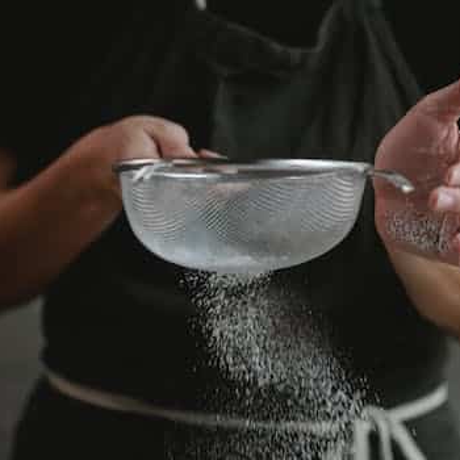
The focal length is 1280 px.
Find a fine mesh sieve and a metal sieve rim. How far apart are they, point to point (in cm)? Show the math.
Fine mesh sieve: at (243, 209), depth ≈ 99.7 cm
Metal sieve rim: at (242, 167), depth ≈ 94.5 cm
Difference across the image ≈ 3.0 cm
Depth difference = 99.7 - 94.5 = 5.2 cm
Total distance = sqrt(difference across the image^2 + depth difference^2) = sqrt(3.0^2 + 5.2^2) = 6.0 cm
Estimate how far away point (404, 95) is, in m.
1.083
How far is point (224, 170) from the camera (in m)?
0.952
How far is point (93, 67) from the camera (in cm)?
118.2
